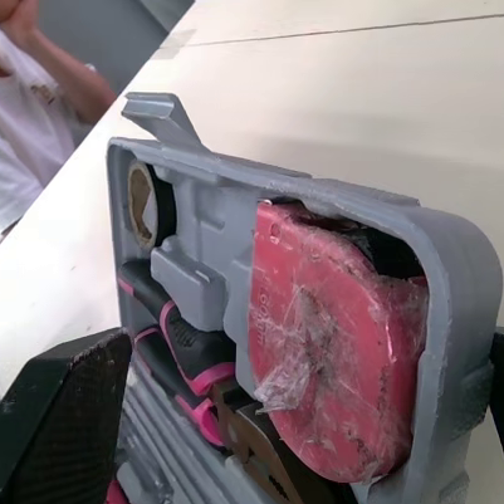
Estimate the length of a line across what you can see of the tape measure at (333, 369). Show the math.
True span ≈ 5.1 cm
Endpoints: (325, 477), (344, 232)
Apparent span = √((344 - 325)² + (477 - 232)²) = 246 px
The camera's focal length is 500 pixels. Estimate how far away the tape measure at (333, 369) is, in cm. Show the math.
Depth = focal length · true span / apparent span = 500 · 5.1 / 246 = 10.4 cm
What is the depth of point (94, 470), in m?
0.078
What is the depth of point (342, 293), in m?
0.089
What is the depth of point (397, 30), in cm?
30.4
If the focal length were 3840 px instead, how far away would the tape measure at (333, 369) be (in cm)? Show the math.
Depth = focal length · true span / apparent span = 3840 · 5.1 / 246 = 79.6 cm
